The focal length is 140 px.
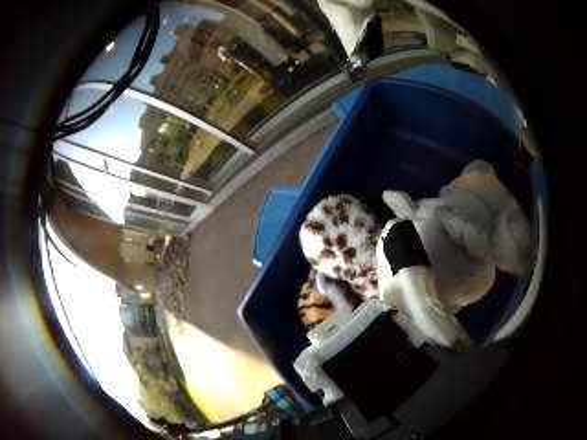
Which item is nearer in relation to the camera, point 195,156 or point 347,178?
point 347,178

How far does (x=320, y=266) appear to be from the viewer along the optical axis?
0.424ft

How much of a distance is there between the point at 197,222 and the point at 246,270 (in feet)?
7.221

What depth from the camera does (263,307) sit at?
19.4cm

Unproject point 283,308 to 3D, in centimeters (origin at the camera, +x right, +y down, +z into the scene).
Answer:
(-1.4, 15.6, 20.7)

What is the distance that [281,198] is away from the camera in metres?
0.744

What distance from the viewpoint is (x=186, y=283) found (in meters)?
2.970

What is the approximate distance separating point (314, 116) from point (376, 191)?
1.243m

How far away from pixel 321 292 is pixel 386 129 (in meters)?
0.250

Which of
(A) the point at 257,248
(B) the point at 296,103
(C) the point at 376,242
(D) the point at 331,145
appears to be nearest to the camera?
(C) the point at 376,242

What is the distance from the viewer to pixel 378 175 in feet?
0.593

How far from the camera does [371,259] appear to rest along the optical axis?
10.4 cm

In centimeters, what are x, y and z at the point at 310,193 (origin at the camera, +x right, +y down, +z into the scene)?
(1.9, -2.3, 14.1)

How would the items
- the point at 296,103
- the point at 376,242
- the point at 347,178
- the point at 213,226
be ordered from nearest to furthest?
1. the point at 376,242
2. the point at 347,178
3. the point at 296,103
4. the point at 213,226

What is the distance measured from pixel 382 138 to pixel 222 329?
256.4 cm

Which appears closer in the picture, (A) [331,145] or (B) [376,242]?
(B) [376,242]

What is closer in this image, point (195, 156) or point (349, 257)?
point (349, 257)

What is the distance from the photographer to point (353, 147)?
0.476ft

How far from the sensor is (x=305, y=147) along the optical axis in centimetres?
132.5

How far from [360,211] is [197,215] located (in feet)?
10.269

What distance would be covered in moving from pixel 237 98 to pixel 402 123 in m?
1.388

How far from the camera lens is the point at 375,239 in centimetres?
10.8

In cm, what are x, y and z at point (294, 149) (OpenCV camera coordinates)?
(2.7, -72.3, 142.0)
